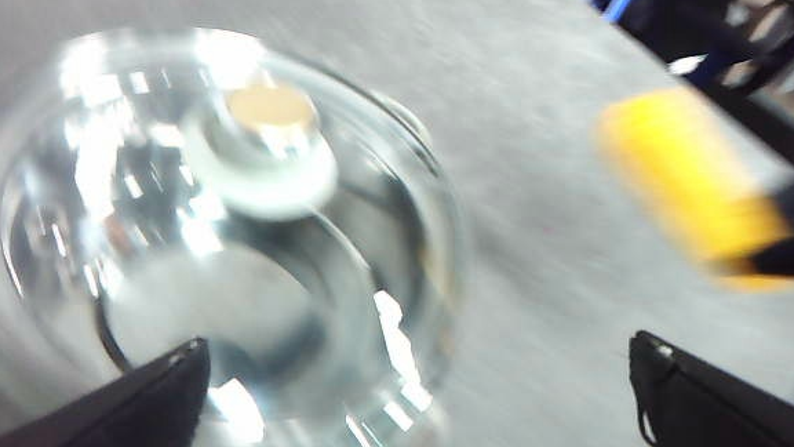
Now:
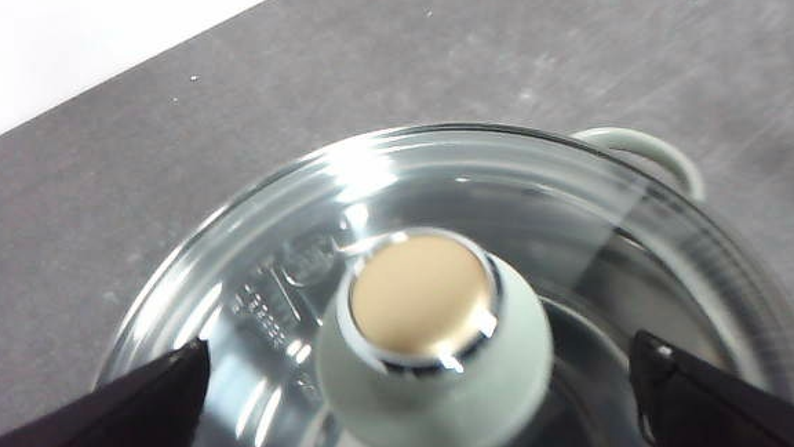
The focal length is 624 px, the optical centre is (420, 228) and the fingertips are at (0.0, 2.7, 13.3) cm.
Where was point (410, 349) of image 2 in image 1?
[258, 132]
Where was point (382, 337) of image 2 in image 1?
[243, 120]
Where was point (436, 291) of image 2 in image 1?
[278, 111]
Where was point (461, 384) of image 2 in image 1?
[275, 167]
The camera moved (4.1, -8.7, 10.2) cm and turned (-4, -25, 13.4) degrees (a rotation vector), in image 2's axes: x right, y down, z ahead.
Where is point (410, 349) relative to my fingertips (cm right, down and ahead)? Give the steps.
Same point in image 1: (258, 132)
Lens distortion: small
Corrected for the turn = (258, 132) rotated by (4, 25, -13.4) degrees = (509, 97)
Parallax in y = 97 - 349 = -252 px
Pixels from centre = 97 - 228 = -131 px
Depth = (focal length * move down - pixels from centre * move ahead) / parallax = (624 * (-8.7) - (-131) * 10.2) / (-252) = (-5428.8 - (-1336.2)) / (-252) = -4092.6 / (-252) = 16.2 cm
Right of the camera = (x - centre x) * depth / focal length = (410 - 420) * 16.2 / 624 = -0.3 cm
Down from the camera = (y - centre y) * depth / focal length = (349 - 228) * 16.2 / 624 = 3.1 cm
Offset = (right, down, depth) - fingertips = (-0.3, 3.1, 16.2) - (0.0, 2.7, 13.3) = (-0.3, 0.4, 2.9) cm
Would the fingertips close on that exact spot? no
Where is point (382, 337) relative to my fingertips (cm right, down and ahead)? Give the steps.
Same point in image 1: (243, 120)
Lens distortion: small
Corrected for the turn = (243, 120) rotated by (4, 25, -13.4) degrees = (493, 90)
Parallax in y = 90 - 337 = -247 px
Pixels from centre = 90 - 228 = -138 px
Depth = (focal length * move down - pixels from centre * move ahead) / parallax = (624 * (-8.7) - (-138) * 10.2) / (-247) = (-5428.8 - (-1407.6)) / (-247) = -4021.2 / (-247) = 16.3 cm
Right of the camera = (x - centre x) * depth / focal length = (382 - 420) * 16.3 / 624 = -1.0 cm
Down from the camera = (y - centre y) * depth / focal length = (337 - 228) * 16.3 / 624 = 2.8 cm
Offset = (right, down, depth) - fingertips = (-1.0, 2.8, 16.3) - (0.0, 2.7, 13.3) = (-1.0, 0.1, 3.0) cm
Would the fingertips close on that exact spot? no
